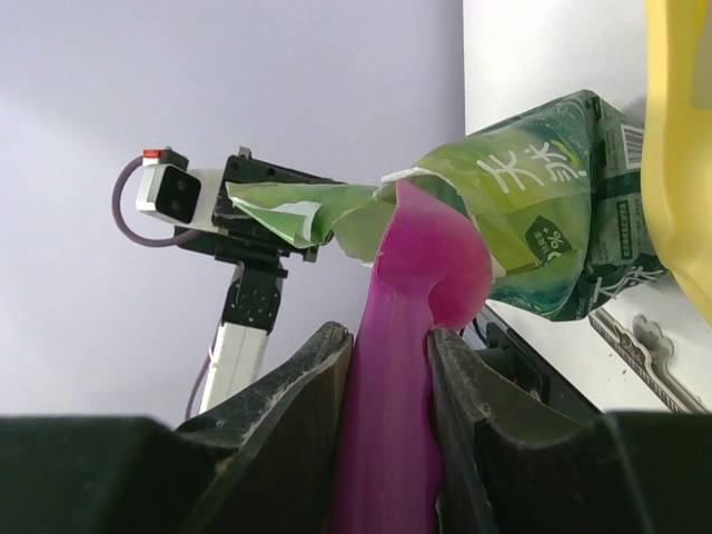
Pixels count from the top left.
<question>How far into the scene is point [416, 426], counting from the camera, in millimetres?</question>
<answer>105 mm, roughly.</answer>
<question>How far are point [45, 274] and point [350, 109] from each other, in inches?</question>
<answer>It comes to 24 in.</answer>
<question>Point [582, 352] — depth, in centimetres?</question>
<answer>45 cm from the camera.</answer>
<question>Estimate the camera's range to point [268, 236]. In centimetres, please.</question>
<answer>43 cm.</answer>
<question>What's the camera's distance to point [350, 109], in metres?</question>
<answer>That's 0.83 m.</answer>
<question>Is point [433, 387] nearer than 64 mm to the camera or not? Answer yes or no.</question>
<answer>no</answer>
